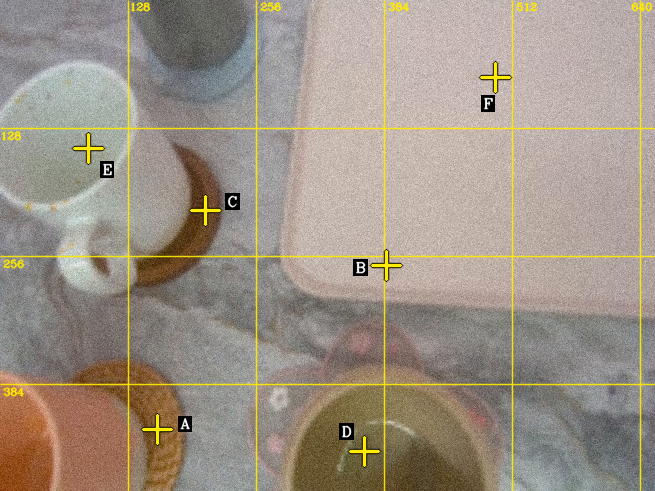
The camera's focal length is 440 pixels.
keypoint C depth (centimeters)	32.6
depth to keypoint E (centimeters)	31.0
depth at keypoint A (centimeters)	27.7
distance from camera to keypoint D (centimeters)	25.5
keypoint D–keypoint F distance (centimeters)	27.1
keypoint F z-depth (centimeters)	35.0
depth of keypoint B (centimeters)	30.5
